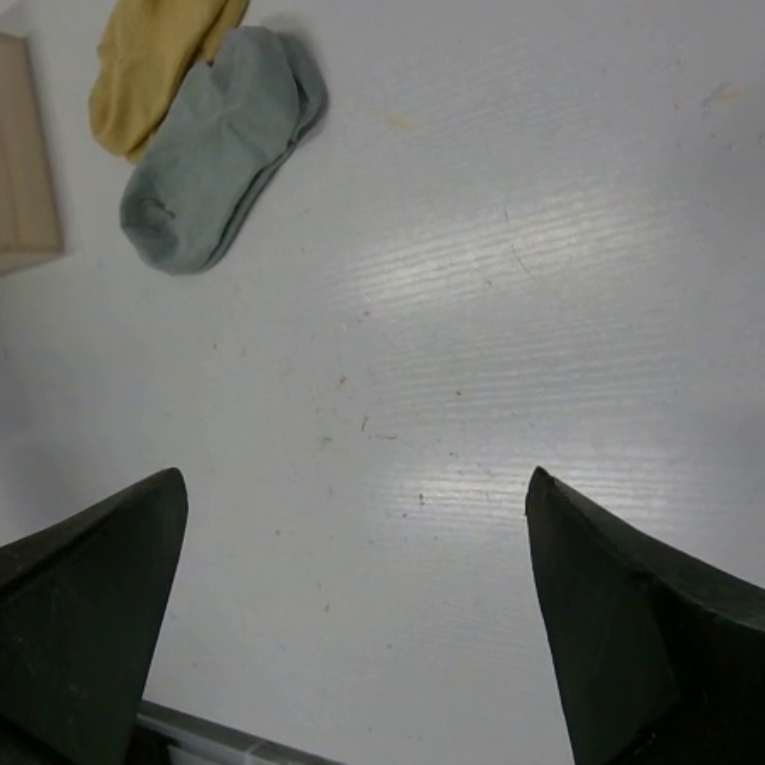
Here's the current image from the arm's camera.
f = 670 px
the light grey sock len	0.160 m
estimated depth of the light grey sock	0.358 m
